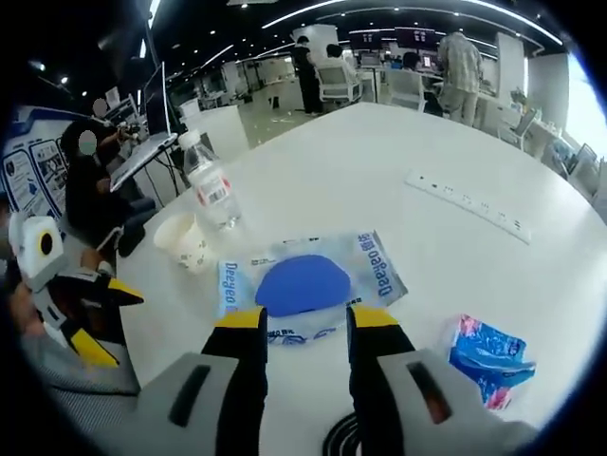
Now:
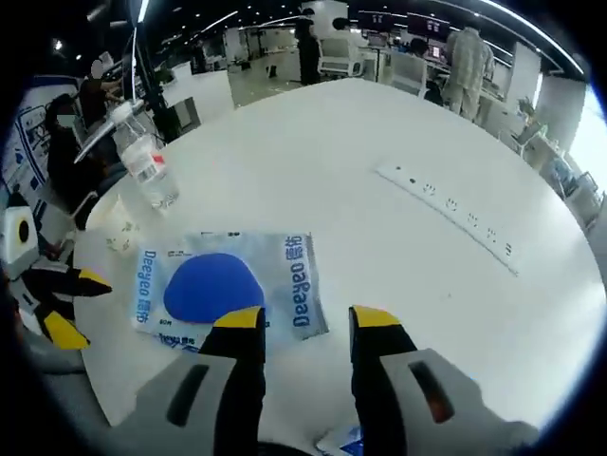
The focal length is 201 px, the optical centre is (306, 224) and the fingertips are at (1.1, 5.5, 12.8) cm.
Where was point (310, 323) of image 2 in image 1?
[393, 290]
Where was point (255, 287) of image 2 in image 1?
[343, 275]
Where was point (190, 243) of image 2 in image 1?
[272, 251]
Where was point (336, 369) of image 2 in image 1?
[416, 323]
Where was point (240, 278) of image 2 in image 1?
[329, 271]
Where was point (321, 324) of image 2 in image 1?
[401, 288]
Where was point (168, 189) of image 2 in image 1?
[233, 209]
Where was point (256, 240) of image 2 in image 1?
[333, 241]
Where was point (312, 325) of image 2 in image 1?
[395, 291]
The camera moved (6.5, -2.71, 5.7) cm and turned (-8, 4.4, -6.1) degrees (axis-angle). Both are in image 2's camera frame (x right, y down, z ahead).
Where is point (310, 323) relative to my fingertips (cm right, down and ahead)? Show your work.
Match in image 1: (393, 290)
Lens distortion: too large to triangulate
Depth ≈ 14.5 cm
Right of the camera ≈ 0.3 cm
Down from the camera ≈ 7.9 cm
Offset = (right, down, depth) − fingertips = (0.3, 7.9, 14.5) − (1.1, 5.5, 12.8) = (-0.8, 2.4, 1.7) cm
Would the fingertips close on that exact spot? no
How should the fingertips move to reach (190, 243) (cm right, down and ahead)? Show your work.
Match in image 1: (272, 251)
Lens distortion: too large to triangulate
Depth ≈ 19.7 cm
Right of the camera ≈ -13.1 cm
Down from the camera ≈ 2.2 cm
Offset = (right, down, depth) − fingertips = (-13.1, 2.2, 19.7) − (1.1, 5.5, 12.8) = (-14.2, -3.3, 6.9) cm
Would the fingertips close on that exact spot? no
